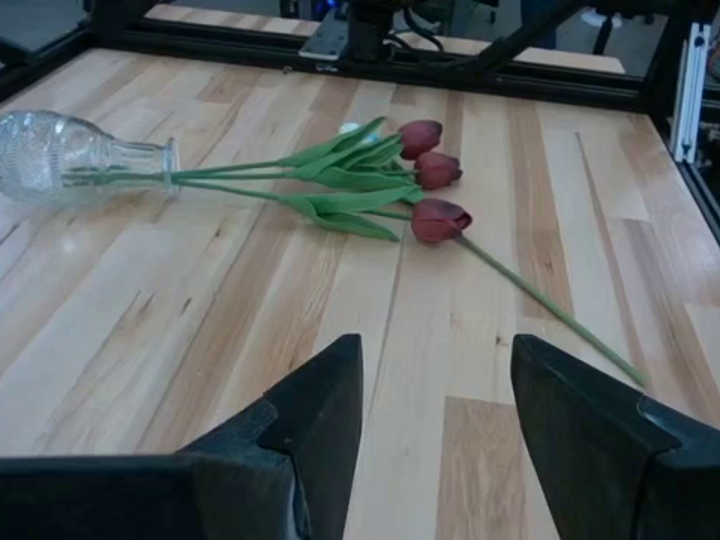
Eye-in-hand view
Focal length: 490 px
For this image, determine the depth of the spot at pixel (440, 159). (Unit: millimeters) Close to 442 millimeters.
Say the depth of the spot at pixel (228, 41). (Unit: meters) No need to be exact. Its depth is about 0.65 meters.
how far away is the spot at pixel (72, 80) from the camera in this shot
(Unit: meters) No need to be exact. Roughly 0.58 meters.
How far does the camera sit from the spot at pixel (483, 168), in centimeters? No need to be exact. Around 48 centimeters.
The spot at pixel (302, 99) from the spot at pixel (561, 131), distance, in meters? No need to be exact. approx 0.30 meters
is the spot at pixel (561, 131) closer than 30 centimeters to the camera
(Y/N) N
